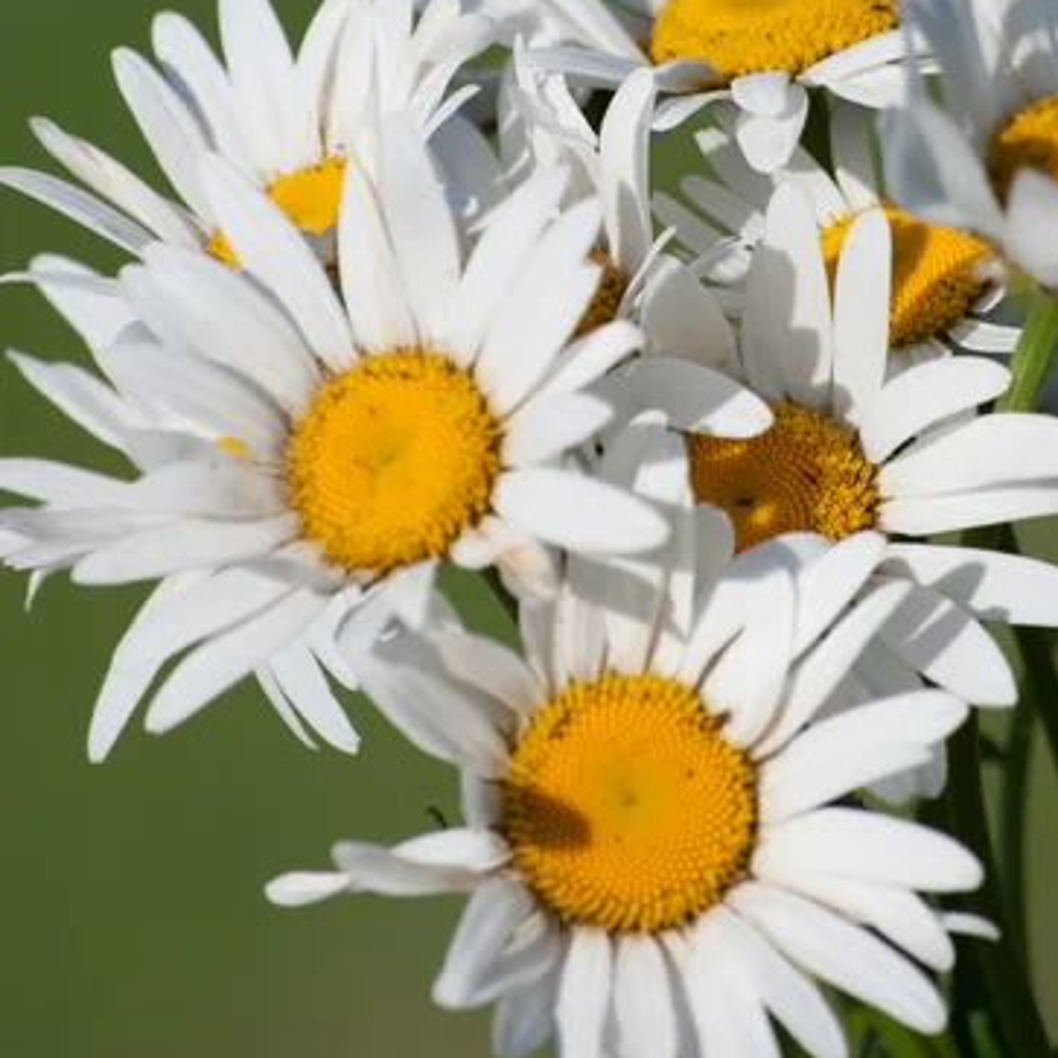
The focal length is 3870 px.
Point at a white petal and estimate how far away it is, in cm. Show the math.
Location: (418, 225)
Endpoints: (394, 115), (438, 336)
Span in pixels = √((438 − 394)² + (336 − 115)²) = 225 px
Actual span ≈ 1.5 cm
Depth = focal length × actual span / span in pixels = 3870 × 1.5 / 225 = 25.8 cm
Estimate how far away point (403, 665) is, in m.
0.241
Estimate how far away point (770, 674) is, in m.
0.251
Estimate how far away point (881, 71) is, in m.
0.291
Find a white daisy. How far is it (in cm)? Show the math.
Location: (671, 814)
Endpoints: (461, 633), (922, 1030)
Span in pixels = √((922 − 461)² + (1030 − 633)²) = 608 px
Actual span ≈ 3.9 cm
Depth = focal length × actual span / span in pixels = 3870 × 3.9 / 608 = 24.8 cm
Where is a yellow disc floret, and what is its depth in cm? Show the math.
Location: (628, 805)
Endpoints: (569, 686), (686, 925)
Span in pixels = √((686 − 569)² + (925 − 686)²) = 266 px
Actual span ≈ 1.8 cm
Depth = focal length × actual span / span in pixels = 3870 × 1.8 / 266 = 26.2 cm
